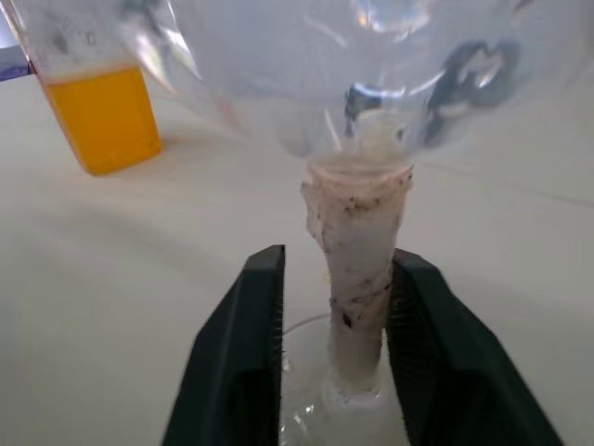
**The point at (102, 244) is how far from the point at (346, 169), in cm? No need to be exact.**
16 cm

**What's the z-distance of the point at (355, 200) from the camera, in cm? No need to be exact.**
7 cm

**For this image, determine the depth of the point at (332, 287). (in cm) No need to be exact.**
8 cm

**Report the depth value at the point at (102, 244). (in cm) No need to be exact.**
19 cm

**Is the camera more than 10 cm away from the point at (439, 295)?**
no

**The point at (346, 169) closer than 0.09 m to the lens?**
yes

